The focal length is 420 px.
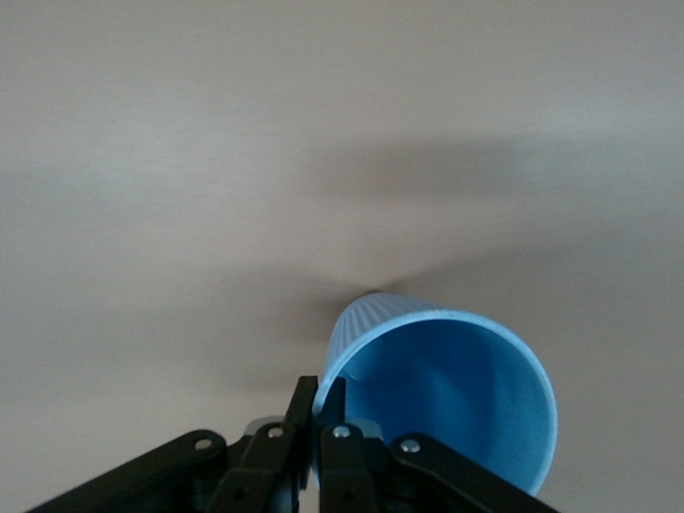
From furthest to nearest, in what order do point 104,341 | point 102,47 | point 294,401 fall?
point 104,341 > point 102,47 > point 294,401

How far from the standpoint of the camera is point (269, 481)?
0.090 metres

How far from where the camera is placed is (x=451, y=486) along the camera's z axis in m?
0.094

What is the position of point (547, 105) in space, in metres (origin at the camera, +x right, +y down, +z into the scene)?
(0.107, -0.082, 0.217)

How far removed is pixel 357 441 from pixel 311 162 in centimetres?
15.0

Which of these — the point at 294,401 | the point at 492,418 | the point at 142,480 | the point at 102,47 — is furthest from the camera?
the point at 102,47

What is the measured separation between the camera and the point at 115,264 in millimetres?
231

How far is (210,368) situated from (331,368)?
0.144 metres

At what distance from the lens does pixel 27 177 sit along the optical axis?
219 mm

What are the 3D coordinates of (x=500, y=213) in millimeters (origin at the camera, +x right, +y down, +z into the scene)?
(86, -27, 229)

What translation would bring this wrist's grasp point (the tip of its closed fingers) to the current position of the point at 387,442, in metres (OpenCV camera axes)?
(0.030, 0.023, 0.028)

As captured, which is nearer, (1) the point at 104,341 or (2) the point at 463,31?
(2) the point at 463,31

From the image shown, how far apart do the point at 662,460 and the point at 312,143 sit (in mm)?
298

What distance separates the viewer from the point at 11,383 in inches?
9.67

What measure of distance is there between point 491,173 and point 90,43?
0.216 meters

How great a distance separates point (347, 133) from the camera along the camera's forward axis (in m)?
0.218

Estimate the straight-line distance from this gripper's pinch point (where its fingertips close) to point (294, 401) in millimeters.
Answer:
29

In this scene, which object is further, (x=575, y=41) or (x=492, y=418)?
(x=575, y=41)

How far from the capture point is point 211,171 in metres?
0.221

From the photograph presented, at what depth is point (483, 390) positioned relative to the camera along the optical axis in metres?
0.175

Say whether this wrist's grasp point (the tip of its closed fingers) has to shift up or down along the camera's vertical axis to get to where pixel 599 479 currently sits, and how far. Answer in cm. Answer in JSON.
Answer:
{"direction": "down", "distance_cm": 8.2}

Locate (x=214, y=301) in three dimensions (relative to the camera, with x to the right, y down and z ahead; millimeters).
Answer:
(-75, 23, 237)

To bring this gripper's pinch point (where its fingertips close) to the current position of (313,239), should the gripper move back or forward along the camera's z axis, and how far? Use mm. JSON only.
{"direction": "forward", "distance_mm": 66}

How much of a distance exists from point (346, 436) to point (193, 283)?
0.497 feet

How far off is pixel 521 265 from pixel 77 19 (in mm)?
265

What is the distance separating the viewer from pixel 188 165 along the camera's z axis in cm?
22.0

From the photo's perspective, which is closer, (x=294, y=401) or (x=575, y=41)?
(x=294, y=401)
